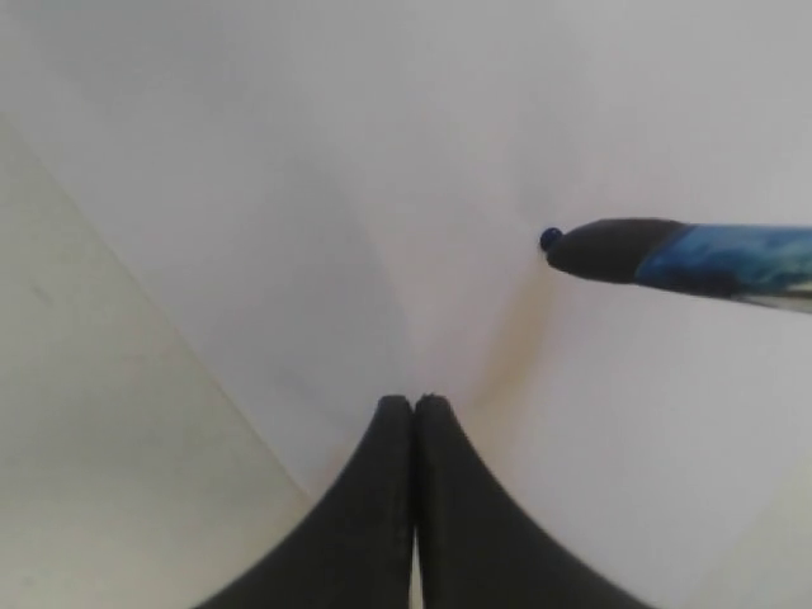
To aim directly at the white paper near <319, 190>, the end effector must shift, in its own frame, up.
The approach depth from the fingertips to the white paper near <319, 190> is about 1.9 cm.
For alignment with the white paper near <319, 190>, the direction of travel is left.
